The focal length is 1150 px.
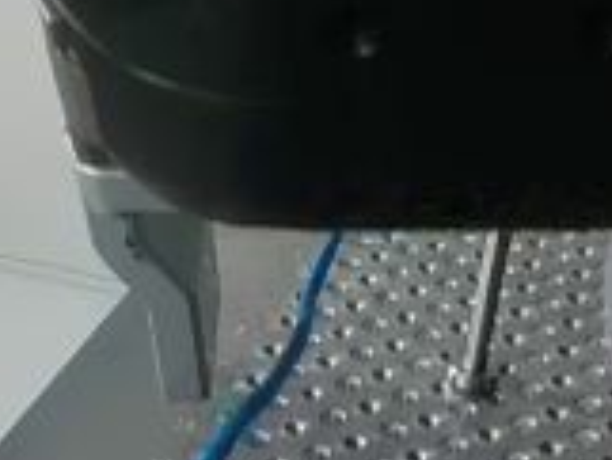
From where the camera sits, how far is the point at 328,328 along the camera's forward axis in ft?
1.379

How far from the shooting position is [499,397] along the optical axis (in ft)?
1.282

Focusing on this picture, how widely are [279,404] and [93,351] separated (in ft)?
0.224

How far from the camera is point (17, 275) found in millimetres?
1714

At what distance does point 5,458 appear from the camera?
34.4 centimetres

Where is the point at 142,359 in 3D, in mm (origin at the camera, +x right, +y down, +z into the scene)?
(-56, 44, 393)

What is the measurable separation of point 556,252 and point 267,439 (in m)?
0.178

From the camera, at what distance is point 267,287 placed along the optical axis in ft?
1.452

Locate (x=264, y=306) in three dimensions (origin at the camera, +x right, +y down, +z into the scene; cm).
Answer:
(-1.6, 2.8, 43.1)

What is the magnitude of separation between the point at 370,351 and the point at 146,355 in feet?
0.261

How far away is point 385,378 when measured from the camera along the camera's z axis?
0.400m

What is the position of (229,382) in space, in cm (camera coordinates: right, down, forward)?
(-2.6, 5.1, 38.7)

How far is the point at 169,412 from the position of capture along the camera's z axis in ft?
1.211

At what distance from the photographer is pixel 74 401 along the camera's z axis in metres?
0.371

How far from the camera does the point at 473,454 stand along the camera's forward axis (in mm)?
362
